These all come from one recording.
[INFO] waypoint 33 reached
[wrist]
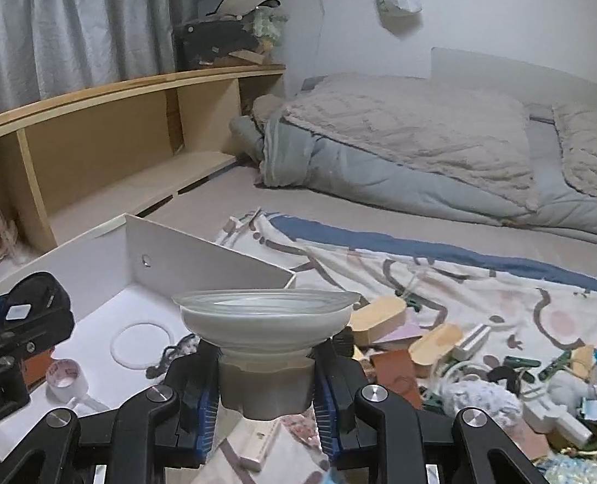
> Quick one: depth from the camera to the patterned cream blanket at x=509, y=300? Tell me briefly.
Roughly 0.424 m.
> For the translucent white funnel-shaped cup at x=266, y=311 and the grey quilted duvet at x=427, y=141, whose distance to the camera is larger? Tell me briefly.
The grey quilted duvet, by depth.
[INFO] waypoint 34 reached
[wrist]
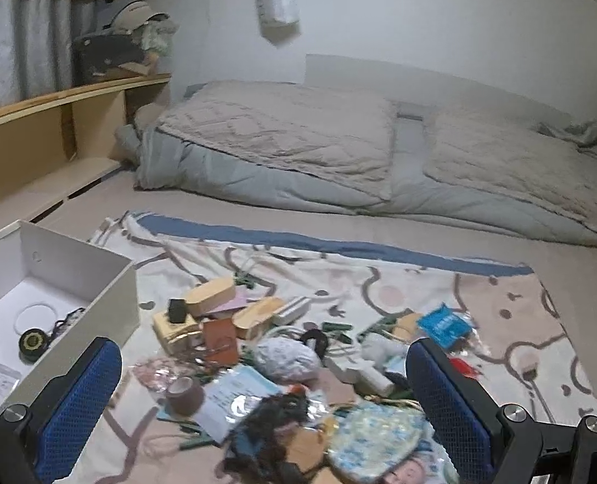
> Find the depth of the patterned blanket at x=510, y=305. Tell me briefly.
It's 0.541 m away.
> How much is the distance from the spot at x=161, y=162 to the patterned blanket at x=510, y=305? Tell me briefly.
Around 0.898 m, point to point.
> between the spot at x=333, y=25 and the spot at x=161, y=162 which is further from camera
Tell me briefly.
Looks like the spot at x=333, y=25.
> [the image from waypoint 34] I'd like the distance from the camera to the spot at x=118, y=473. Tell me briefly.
0.248 m from the camera.
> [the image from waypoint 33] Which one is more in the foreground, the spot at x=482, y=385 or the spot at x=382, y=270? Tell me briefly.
The spot at x=482, y=385 is closer.
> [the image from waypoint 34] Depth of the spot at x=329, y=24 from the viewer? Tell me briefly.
I'd estimate 1.042 m.
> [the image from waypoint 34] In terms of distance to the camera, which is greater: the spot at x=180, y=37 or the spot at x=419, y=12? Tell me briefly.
The spot at x=180, y=37, by depth.
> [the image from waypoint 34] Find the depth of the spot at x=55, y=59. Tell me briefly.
0.864 m.
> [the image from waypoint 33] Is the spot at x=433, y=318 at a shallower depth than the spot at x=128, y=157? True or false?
true
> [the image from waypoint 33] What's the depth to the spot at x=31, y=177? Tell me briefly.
0.429 m.
